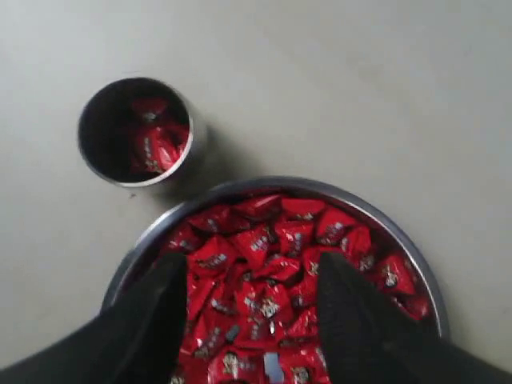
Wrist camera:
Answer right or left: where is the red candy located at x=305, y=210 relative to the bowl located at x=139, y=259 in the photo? right
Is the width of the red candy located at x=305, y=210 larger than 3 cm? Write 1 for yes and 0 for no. 0
